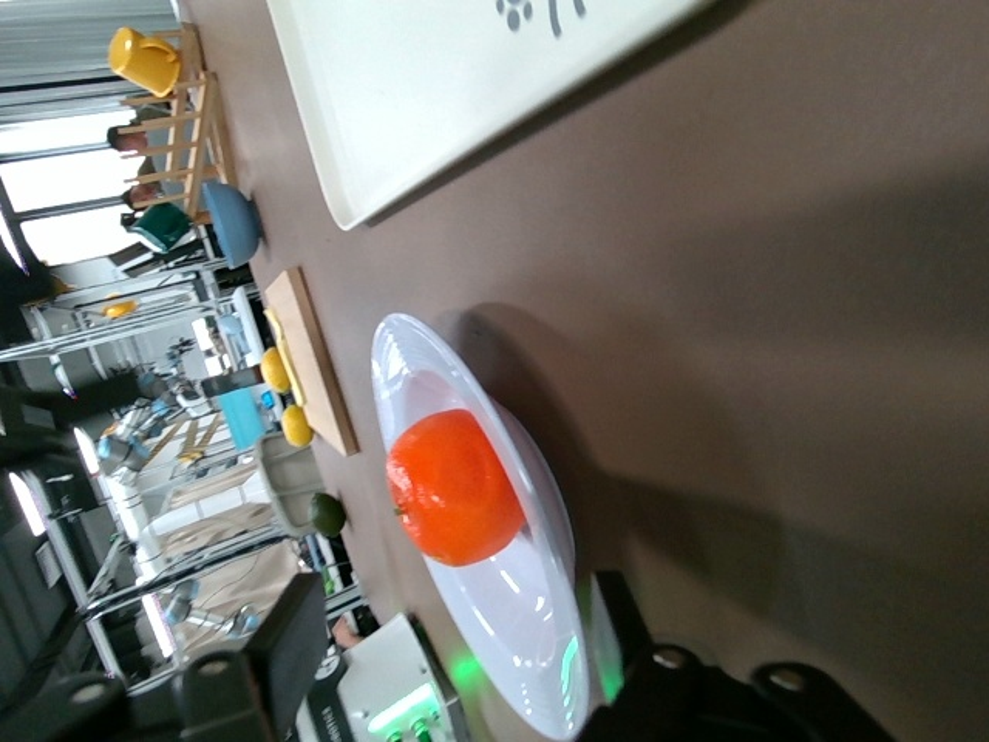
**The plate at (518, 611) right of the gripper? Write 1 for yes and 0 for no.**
1

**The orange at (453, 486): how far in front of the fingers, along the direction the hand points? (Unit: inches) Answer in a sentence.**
Along the gripper's pointing direction, the orange at (453, 486) lies ahead of the fingertips by 4.1 inches.

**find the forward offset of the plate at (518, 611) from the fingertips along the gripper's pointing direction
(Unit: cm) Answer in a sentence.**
Looking down the gripper's axis, the fingertips are behind the plate at (518, 611) by 14.9 centimetres.

